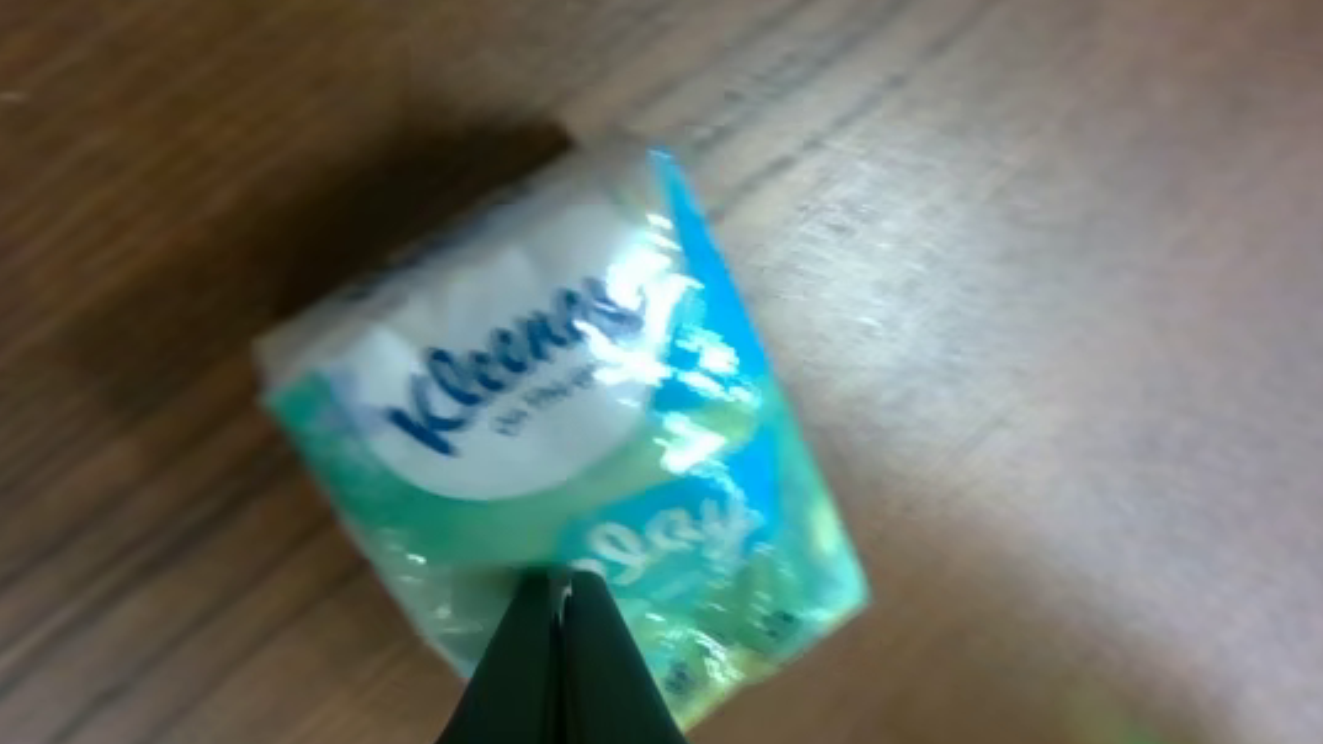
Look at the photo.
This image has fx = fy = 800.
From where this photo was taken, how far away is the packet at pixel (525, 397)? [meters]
0.086
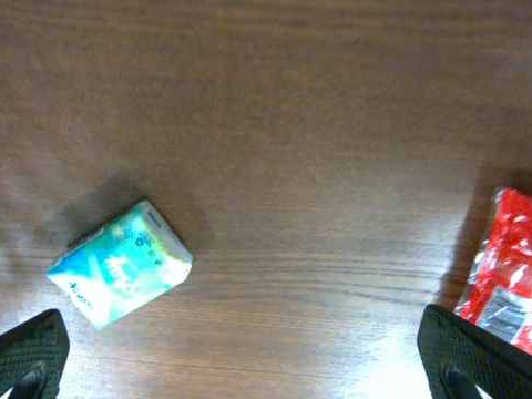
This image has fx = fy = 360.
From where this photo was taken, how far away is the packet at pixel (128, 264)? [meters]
0.213
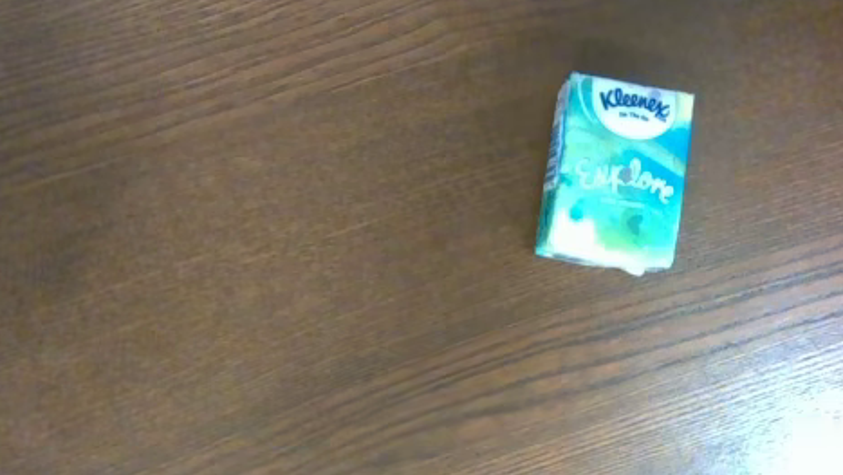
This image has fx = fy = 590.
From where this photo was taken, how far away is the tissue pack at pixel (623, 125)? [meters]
0.240
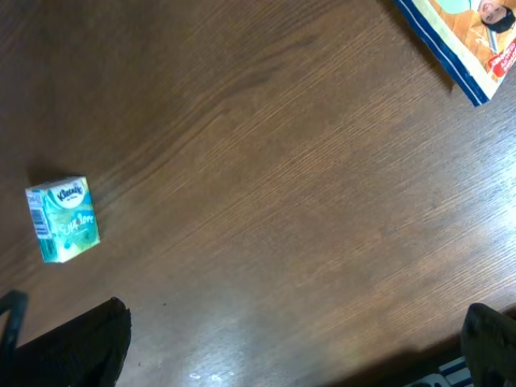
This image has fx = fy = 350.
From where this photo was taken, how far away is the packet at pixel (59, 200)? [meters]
0.329
